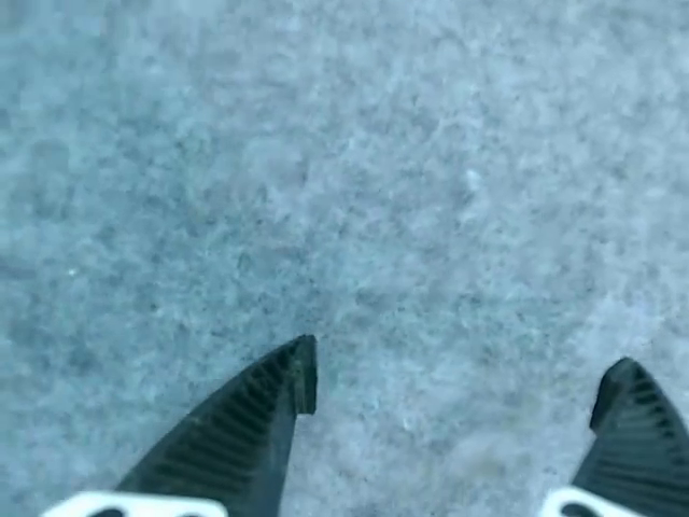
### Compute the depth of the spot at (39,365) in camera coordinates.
about 118 millimeters

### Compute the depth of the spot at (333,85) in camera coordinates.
about 121 millimeters

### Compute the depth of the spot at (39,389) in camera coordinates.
about 118 millimeters

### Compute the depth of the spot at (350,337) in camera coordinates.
about 123 millimeters

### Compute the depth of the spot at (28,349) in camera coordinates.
about 117 millimeters

